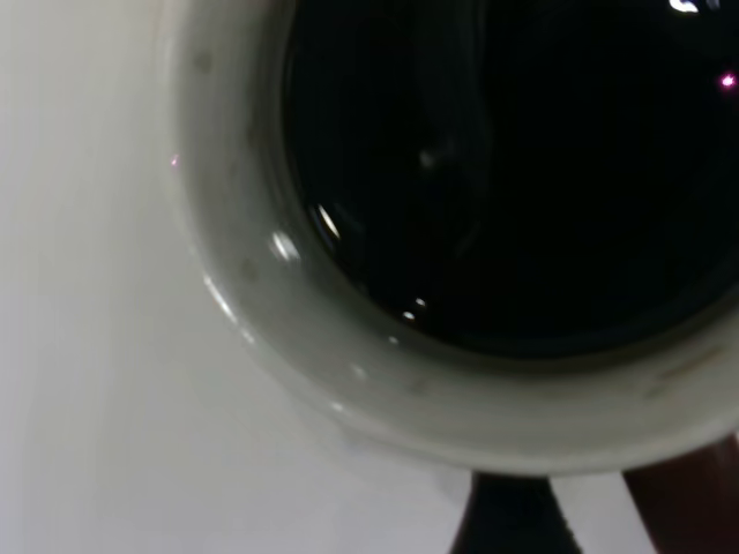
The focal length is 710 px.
Query: If I'm looking through this camera, how far away is the spot at (296,514)? A rough figure will do. Tell me briefly.
Result: The distance between the lens and the spot at (296,514) is 9 inches.
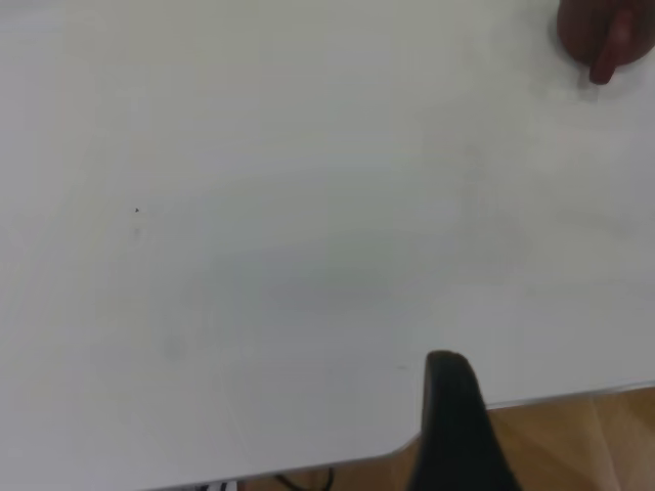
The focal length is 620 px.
Query: If I'm looking through this camera, how far away is the cup seen at (603,36)? A rough figure will do. Tell me briefly.
Result: The distance between the lens and the cup seen at (603,36) is 21 inches.
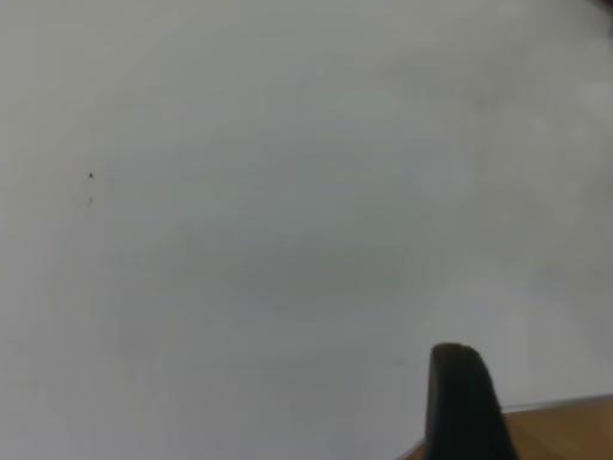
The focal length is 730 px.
Query: If I'm looking through this camera, how far away is the spot at (164,358)? A rough figure will do. Tell me briefly.
Result: The distance between the lens and the spot at (164,358) is 20 inches.
